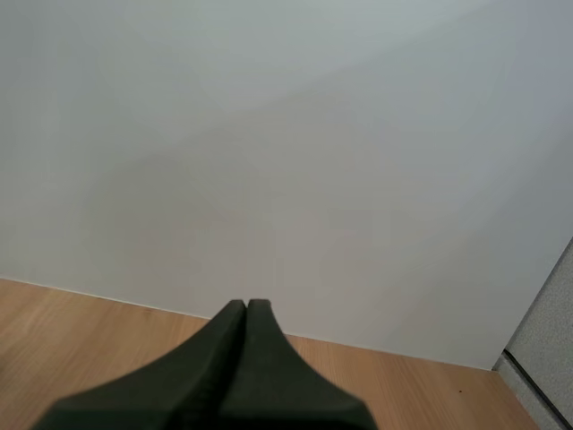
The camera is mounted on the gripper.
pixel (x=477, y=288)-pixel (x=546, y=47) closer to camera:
Pixel (x=546, y=47)
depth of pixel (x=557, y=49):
380mm
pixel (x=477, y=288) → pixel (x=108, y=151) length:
516mm
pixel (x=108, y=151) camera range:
396mm
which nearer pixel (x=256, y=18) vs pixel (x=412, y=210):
Pixel (x=256, y=18)
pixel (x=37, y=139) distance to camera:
388mm
